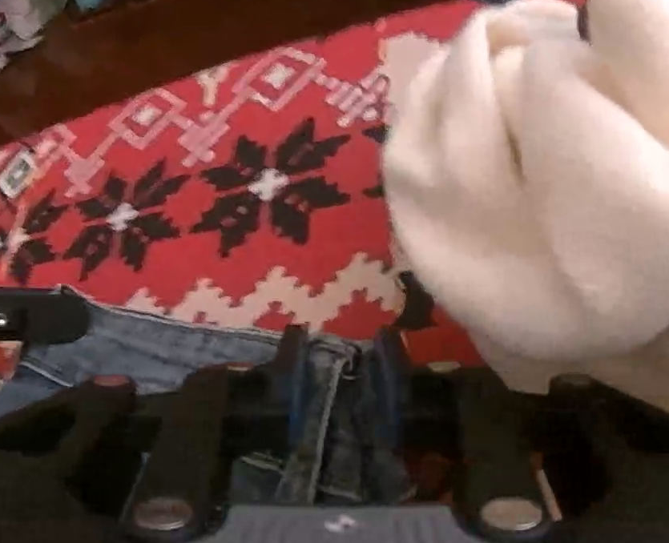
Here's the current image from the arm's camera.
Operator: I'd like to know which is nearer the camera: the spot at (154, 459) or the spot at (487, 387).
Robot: The spot at (154, 459)
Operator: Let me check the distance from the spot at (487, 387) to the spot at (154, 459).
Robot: Approx. 52 mm
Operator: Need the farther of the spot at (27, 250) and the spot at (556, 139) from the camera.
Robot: The spot at (27, 250)
